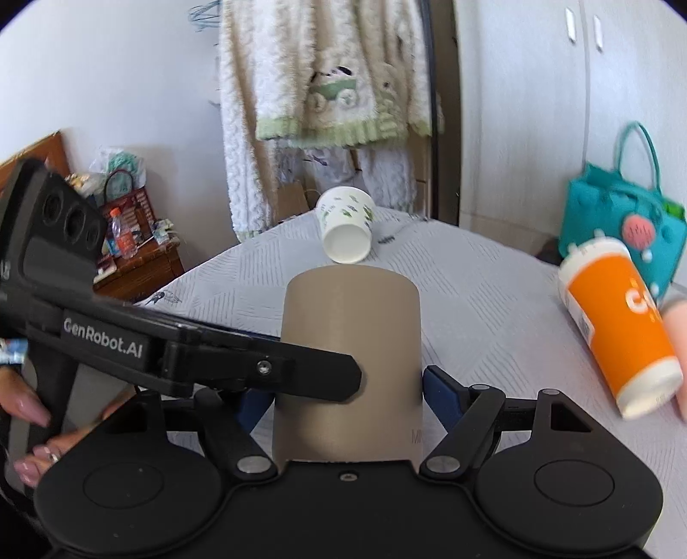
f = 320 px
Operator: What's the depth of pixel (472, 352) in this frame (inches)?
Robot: It's about 9.4 inches away.
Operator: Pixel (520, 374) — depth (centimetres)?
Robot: About 21.3 centimetres from the camera.
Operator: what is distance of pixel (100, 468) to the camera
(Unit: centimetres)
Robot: Roughly 4.4 centimetres from the viewpoint.
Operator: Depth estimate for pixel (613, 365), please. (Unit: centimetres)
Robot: Around 17.0 centimetres.
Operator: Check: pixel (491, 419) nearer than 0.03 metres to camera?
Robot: No.
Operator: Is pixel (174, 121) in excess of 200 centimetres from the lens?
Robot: No.
